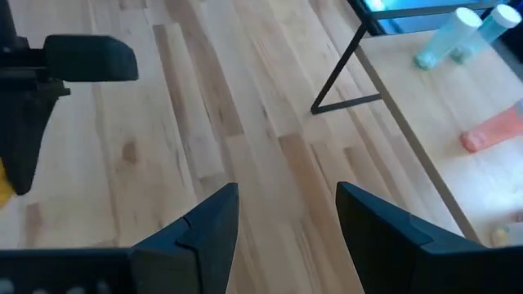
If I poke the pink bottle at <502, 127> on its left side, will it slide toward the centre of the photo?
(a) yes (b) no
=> b
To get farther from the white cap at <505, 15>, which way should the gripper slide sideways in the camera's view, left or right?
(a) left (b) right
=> a
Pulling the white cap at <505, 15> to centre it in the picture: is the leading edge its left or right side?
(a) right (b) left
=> b
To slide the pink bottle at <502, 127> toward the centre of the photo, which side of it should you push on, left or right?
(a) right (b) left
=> a
